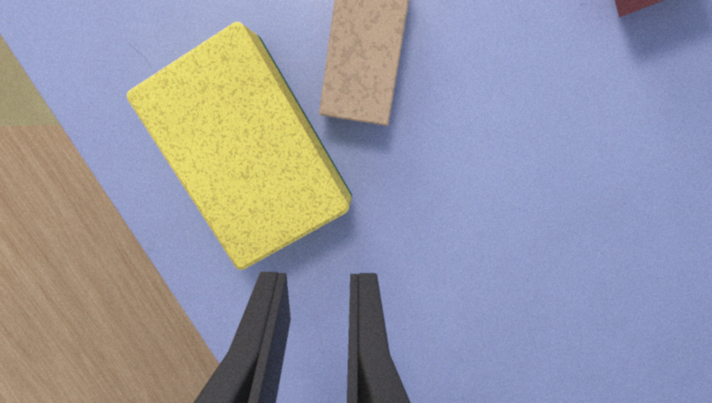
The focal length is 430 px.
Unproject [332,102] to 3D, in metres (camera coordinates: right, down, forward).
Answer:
(-0.011, -0.046, 0.202)

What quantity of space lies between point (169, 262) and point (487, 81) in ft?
0.655

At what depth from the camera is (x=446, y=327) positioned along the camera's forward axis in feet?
0.801

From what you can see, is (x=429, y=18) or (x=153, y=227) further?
(x=153, y=227)

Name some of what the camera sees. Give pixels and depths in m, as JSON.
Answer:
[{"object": "box", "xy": [363, 60], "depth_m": 0.198}, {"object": "sponge", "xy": [241, 145], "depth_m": 0.197}]

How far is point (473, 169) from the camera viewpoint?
227 mm

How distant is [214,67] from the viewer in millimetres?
191

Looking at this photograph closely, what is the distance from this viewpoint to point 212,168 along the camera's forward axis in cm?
20.0

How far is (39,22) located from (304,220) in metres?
0.174

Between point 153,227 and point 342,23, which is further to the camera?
point 153,227

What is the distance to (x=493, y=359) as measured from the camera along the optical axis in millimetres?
247

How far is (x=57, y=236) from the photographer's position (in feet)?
2.111

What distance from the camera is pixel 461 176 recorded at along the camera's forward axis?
0.747 feet

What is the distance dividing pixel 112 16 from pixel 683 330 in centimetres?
34.9

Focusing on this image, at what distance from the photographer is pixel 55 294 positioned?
1.942 feet

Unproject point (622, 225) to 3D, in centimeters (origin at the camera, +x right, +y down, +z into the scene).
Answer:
(14.2, 1.3, 22.9)

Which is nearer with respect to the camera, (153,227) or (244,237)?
(244,237)

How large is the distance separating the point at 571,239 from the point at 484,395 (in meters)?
0.103
